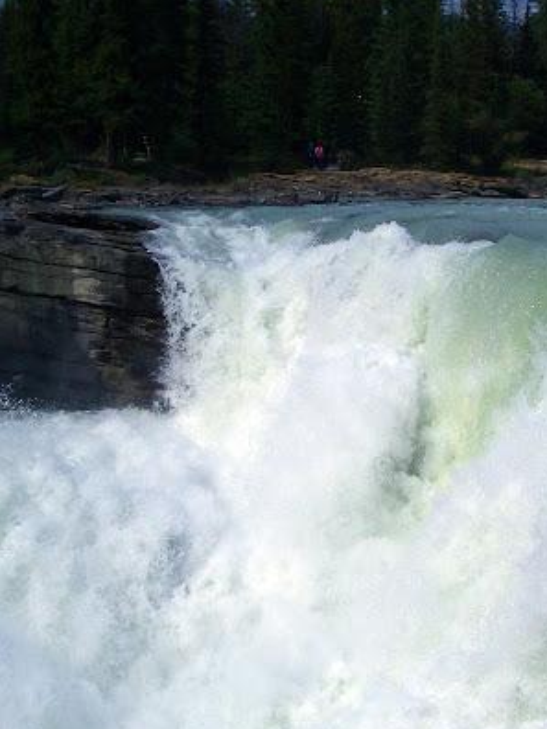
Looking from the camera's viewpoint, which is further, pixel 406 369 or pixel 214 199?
pixel 214 199

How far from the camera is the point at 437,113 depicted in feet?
149

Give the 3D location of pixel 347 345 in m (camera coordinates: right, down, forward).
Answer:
(0.88, -0.23, 13.08)

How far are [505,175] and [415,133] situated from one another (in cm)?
539

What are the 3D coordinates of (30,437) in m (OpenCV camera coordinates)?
(-3.11, 0.93, 14.18)

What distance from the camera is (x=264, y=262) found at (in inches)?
613

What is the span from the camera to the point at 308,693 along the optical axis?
31.3 feet

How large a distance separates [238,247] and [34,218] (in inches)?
139

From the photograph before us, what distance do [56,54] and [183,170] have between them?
7.21m

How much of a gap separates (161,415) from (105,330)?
5.40ft

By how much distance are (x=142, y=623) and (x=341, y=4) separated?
53.6 m

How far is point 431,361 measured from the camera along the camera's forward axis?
12.1m

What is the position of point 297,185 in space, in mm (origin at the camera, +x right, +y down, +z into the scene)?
(815, -6071, 36990)

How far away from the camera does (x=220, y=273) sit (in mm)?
15248

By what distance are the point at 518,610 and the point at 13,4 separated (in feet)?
159

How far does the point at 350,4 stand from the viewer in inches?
2284

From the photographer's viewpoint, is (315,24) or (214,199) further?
(315,24)

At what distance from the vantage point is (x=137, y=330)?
15344mm

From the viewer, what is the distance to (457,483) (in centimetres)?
1050

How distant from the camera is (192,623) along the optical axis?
10.8m

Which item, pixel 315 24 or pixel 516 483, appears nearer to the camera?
pixel 516 483

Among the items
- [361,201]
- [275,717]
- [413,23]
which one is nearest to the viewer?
[275,717]

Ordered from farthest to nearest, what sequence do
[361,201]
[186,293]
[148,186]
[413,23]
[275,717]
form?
[413,23], [148,186], [361,201], [186,293], [275,717]
